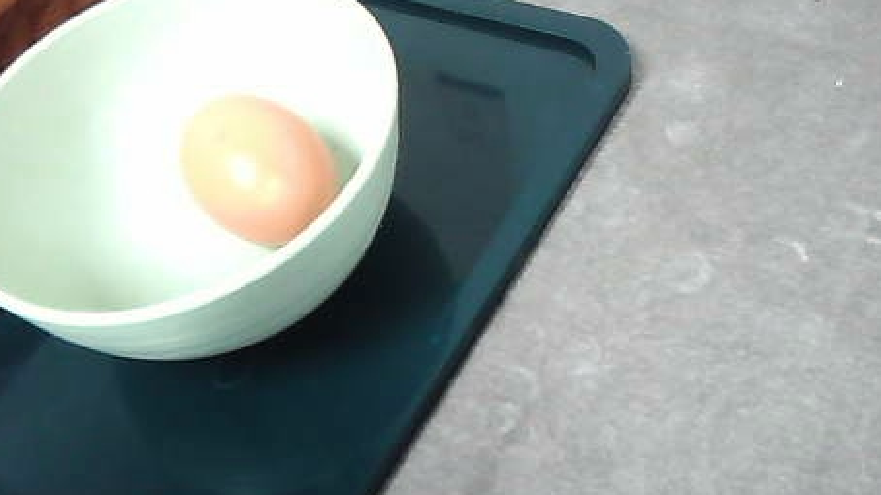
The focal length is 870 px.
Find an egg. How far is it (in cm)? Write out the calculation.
Pixel: (259, 165)
Edges: (209, 213), (302, 119)
Size in the image = √((302 - 209)² + (213 - 119)²) = 132 px
True size ≈ 3.9 cm
Distance from the camera = focal length × true size / size in the image = 870 × 3.9 / 132 = 25.7 cm
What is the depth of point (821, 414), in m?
0.233
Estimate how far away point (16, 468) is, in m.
0.268
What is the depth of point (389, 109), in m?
0.237
